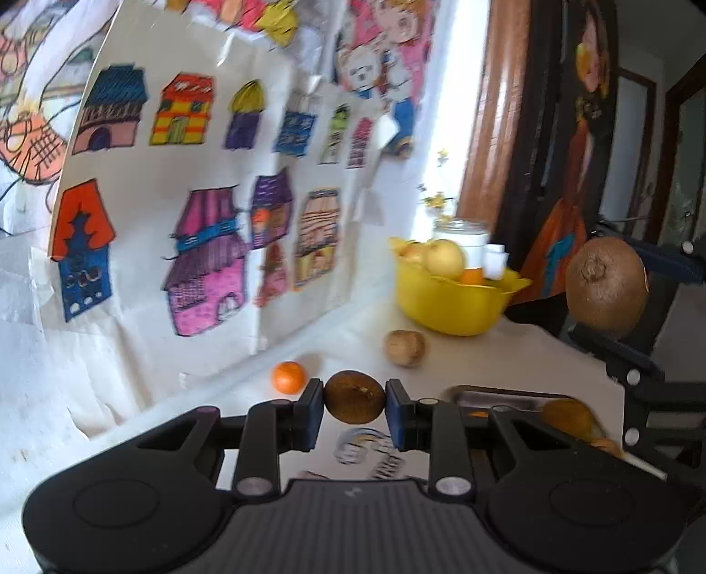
What's the camera's distance to the point at (525, 448)?
1) 1.6 cm
2) 13.3 cm
3) 3.3 cm
4) 6.6 cm
Answer:
4
What's the camera's distance to the point at (483, 386)?
1) 73.9 cm
2) 146.4 cm
3) 37.3 cm
4) 290.2 cm
Answer:
3
What's the camera's distance to the point at (463, 126)?
1) 52.6 cm
2) 28.6 cm
Answer:
1
What's the camera's distance to the point at (592, 363)?
1) 46.0 cm
2) 22.3 cm
3) 10.8 cm
Answer:
1
